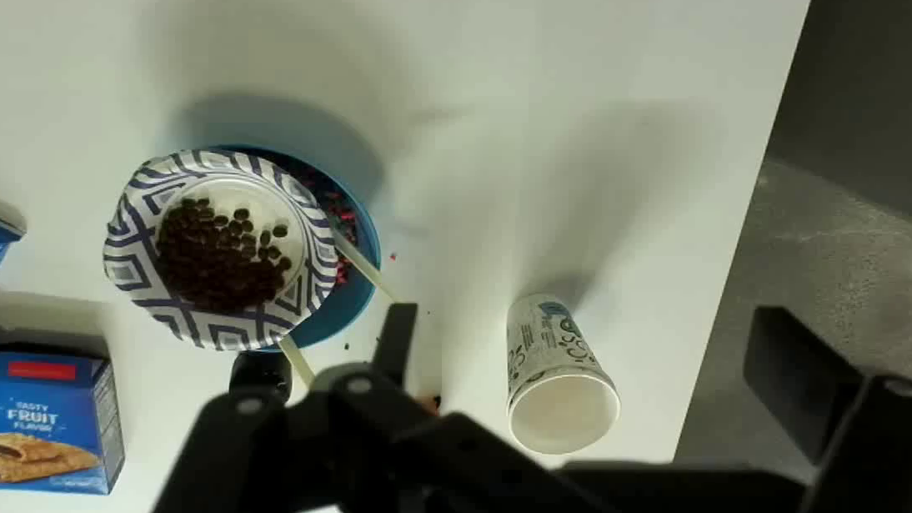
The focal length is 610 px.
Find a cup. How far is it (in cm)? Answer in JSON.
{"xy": [553, 339], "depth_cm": 50.7}
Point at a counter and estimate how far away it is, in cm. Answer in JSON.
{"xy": [637, 30], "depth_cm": 44.8}
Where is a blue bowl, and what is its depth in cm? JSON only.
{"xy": [341, 308], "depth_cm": 49.4}
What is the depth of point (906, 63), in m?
0.682
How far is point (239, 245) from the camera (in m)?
0.446
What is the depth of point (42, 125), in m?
0.449
